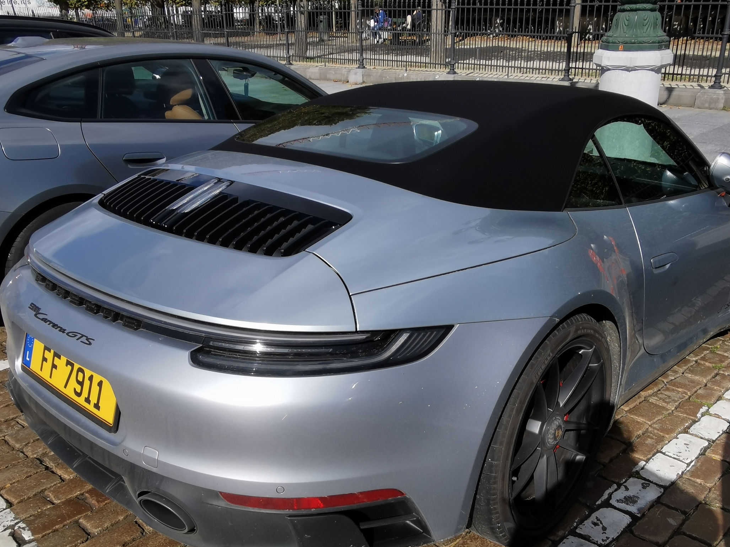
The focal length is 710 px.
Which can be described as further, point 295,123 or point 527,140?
point 295,123

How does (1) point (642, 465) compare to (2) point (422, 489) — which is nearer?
(2) point (422, 489)

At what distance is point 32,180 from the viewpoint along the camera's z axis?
3.83 meters

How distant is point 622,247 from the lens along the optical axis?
8.79 feet

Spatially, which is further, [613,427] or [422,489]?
[613,427]

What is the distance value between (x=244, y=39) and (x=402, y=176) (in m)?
20.8

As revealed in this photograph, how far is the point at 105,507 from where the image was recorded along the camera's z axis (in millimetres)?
2690

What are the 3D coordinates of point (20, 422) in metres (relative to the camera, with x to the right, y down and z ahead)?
(-1.58, 0.68, 3.26)

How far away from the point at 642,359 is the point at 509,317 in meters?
1.20

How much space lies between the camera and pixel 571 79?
15.4 meters

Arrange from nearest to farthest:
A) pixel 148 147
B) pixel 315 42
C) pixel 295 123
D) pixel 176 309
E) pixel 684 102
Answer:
pixel 176 309 < pixel 295 123 < pixel 148 147 < pixel 684 102 < pixel 315 42

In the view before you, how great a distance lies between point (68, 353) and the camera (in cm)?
208

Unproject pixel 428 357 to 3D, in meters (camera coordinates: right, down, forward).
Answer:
(0.17, 0.23, 1.93)

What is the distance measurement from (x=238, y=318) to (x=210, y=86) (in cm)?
330

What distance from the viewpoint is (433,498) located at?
202cm

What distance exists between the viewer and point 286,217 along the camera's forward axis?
220 cm

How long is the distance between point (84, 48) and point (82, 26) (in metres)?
3.57

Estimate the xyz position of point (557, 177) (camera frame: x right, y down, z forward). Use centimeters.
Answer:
(69, -35, 257)

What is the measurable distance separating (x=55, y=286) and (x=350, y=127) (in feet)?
4.21

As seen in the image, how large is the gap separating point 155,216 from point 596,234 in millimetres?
1542

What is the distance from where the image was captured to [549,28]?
1506cm

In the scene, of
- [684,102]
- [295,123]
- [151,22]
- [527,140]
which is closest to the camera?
[527,140]

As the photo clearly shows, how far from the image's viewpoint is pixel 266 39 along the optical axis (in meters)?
21.1
